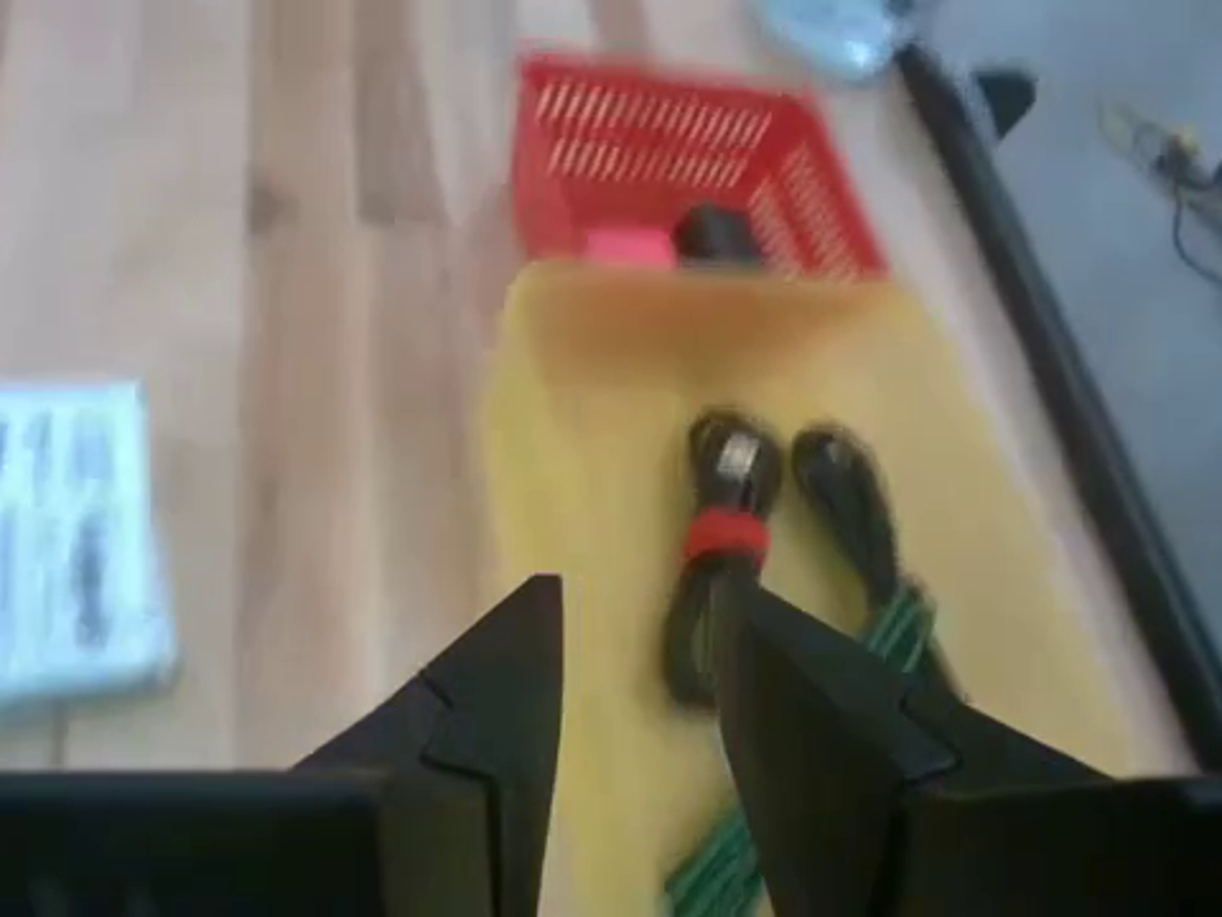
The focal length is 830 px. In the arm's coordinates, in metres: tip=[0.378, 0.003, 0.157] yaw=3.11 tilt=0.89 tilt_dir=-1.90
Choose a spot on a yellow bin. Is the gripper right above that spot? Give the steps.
Yellow bin: at (635, 345)
Spot straight below the gripper: (399, 768)
Gap right in the image ≈ 0.074 m
Gap up in the image ≈ 0.162 m
Image right, in the arm's axes = (cos(yaw), sin(yaw)) = (cos(3.11), sin(3.11)) = (-1.000, 0.032)
Image up, in the arm's axes = (-sin(yaw), cos(yaw)) = (-0.032, -1.000)
Move = gap right × image right + gap up × image up = 0.074 × (-1.000, 0.032) + 0.162 × (-0.032, -1.000) = (-0.079, -0.160) m
Goal = tip + move = (0.378, 0.003) + (-0.079, -0.160) = (0.299, -0.157) m
Distance to move = √((-0.079)² + (-0.160)²) = 0.178 m
Lined up (within 0.02 m)? 0.178 ≥ 0.02, so no
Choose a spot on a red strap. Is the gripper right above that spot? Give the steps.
Red strap: at (724, 533)
Spot straight below the gripper: (399, 768)
Gap right in the image ≈ 0.103 m
Gap up in the image ≈ 0.082 m
Image right, in the arm's axes = (cos(yaw), sin(yaw)) = (cos(3.11), sin(3.11)) = (-1.000, 0.032)
Image up, in the arm's axes = (-sin(yaw), cos(yaw)) = (-0.032, -1.000)
Move = gap right × image right + gap up × image up = 0.103 × (-1.000, 0.032) + 0.082 × (-0.032, -1.000) = (-0.106, -0.079) m
Goal = tip + move = (0.378, 0.003) + (-0.106, -0.079) = (0.272, -0.076) m
Distance to move = √((-0.106)² + (-0.079)²) = 0.132 m
Lined up (within 0.02 m)? 0.132 ≥ 0.02, so no
